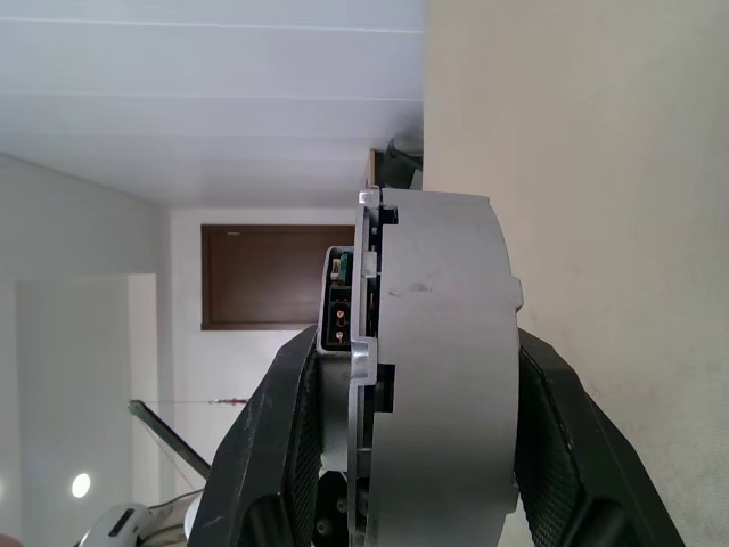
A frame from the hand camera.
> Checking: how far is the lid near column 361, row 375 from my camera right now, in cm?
About 7.3 centimetres
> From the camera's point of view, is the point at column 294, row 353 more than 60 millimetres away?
Yes
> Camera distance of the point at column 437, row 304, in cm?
About 7.4 centimetres
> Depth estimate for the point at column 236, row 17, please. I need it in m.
About 0.994 metres
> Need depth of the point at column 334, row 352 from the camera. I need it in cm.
About 8.1 centimetres
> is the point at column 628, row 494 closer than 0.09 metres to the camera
Yes
